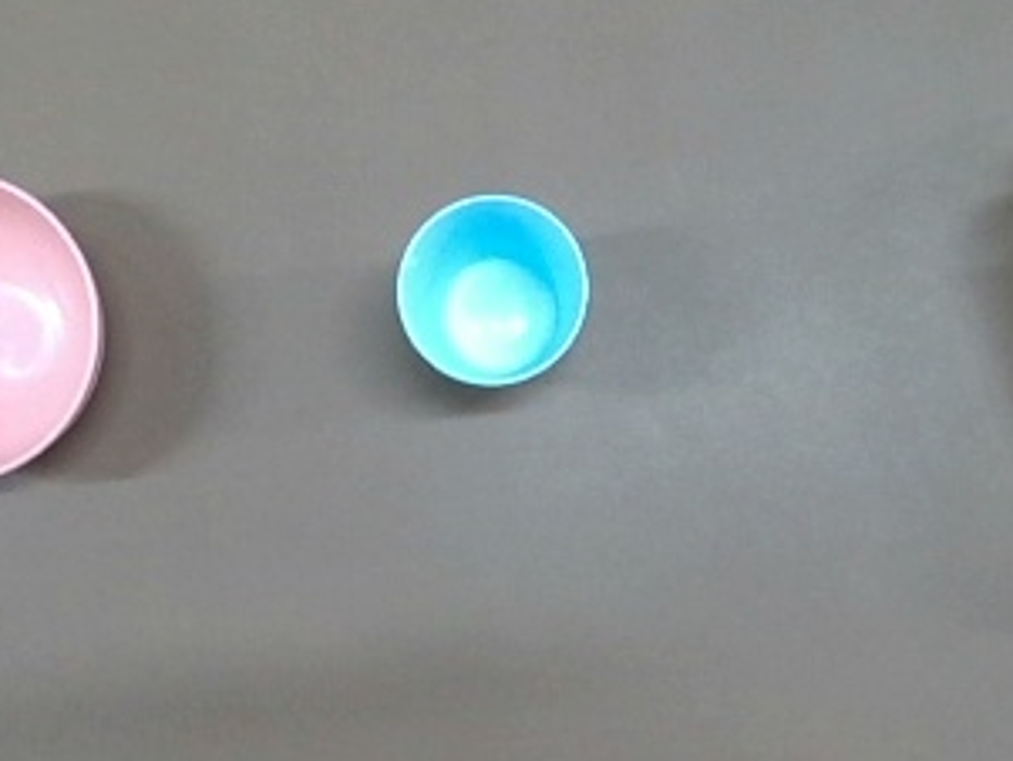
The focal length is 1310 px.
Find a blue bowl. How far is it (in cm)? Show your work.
Position in the image: (493, 277)
Endpoints: (398, 291), (587, 291)
Span in pixels = 587 - 398 = 189 px
True span ≈ 8.0 cm
Depth = focal length * true span / span in pixels = 1310 * 8.0 / 189 = 55.4 cm
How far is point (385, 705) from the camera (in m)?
0.614
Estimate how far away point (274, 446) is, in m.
0.610
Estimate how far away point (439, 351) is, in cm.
57.0
